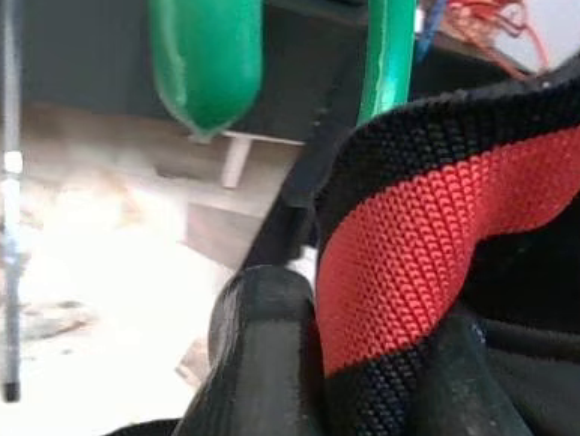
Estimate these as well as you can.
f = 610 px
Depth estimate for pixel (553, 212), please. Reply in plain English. Pixel (553, 212) lies at roughly 0.069 metres from the camera.
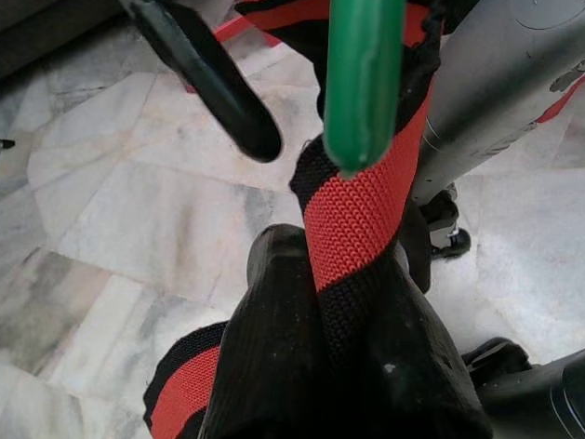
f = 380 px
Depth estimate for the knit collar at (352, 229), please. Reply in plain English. The knit collar at (352, 229) lies at roughly 0.058 metres from the camera.
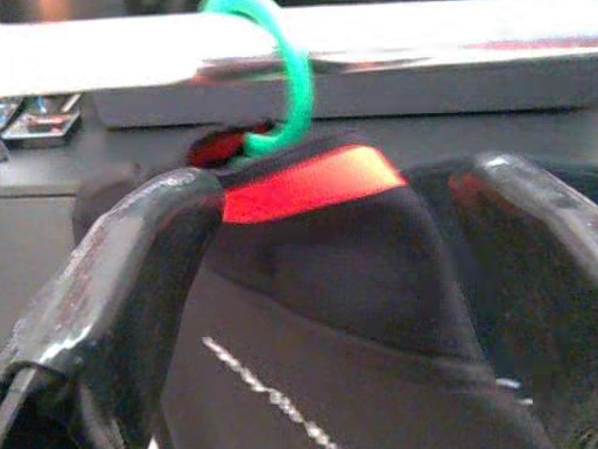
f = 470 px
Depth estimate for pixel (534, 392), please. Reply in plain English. Pixel (534, 392) lies at roughly 0.079 metres from the camera.
